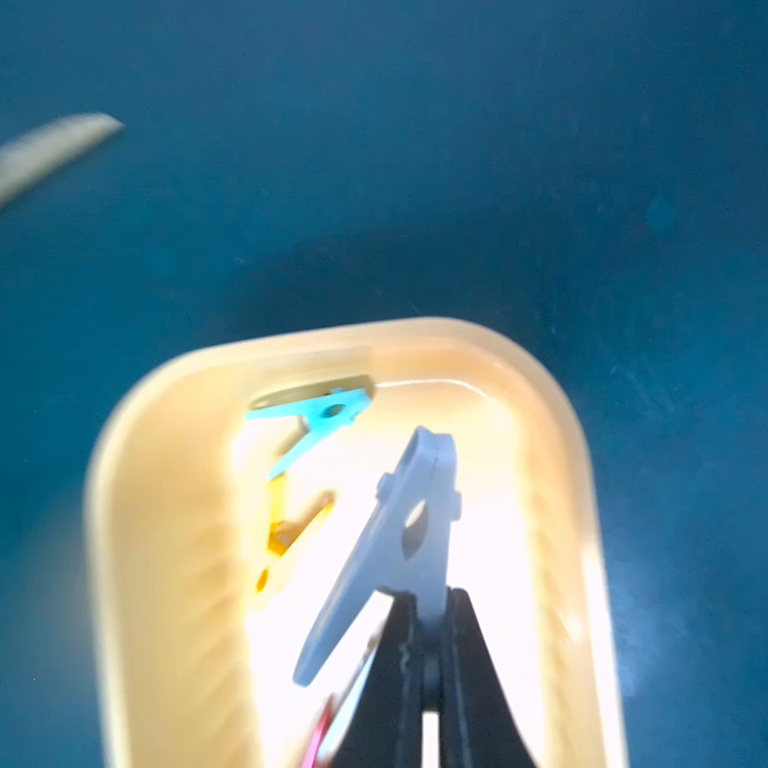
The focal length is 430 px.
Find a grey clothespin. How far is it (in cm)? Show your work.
Position in the image: (397, 558)
Edge pixels: (353, 550), (446, 593)
Span in the image = √((446 - 353)² + (593 - 550)²) = 102 px
Actual span ≈ 2.0 cm
Depth = focal length · actual span / span in the image = 430 · 2.0 / 102 = 8.4 cm
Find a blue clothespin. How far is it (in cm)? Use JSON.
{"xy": [329, 411], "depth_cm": 20.6}
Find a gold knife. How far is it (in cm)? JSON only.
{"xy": [13, 166], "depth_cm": 23.0}
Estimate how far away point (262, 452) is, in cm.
21.0
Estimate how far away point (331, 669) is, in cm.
20.3
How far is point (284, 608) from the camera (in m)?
0.207
